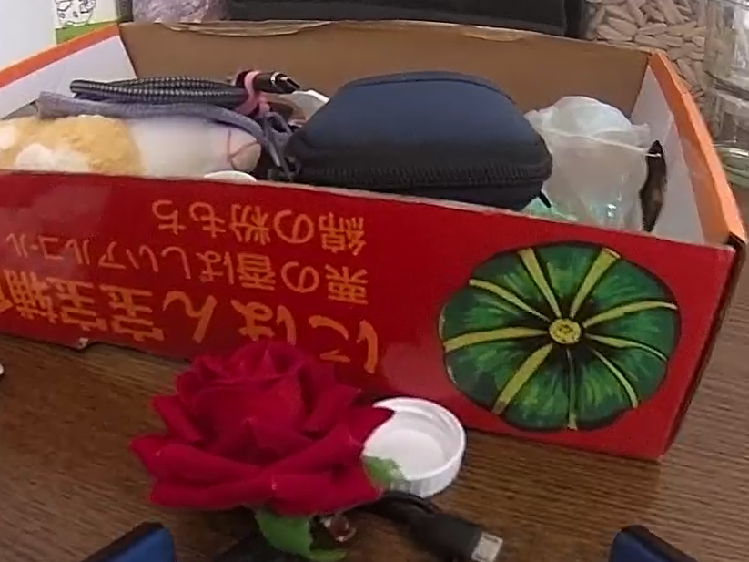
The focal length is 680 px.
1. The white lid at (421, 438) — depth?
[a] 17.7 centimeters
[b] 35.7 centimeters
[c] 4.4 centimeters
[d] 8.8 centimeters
[a]
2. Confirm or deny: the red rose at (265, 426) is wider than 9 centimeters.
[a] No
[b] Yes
[a]
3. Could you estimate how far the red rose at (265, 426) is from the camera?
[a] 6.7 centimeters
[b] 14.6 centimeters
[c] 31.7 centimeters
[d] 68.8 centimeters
[b]
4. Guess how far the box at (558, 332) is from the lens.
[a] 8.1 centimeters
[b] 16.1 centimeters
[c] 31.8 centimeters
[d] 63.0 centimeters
[b]
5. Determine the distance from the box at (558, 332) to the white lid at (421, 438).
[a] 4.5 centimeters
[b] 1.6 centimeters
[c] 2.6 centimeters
[a]
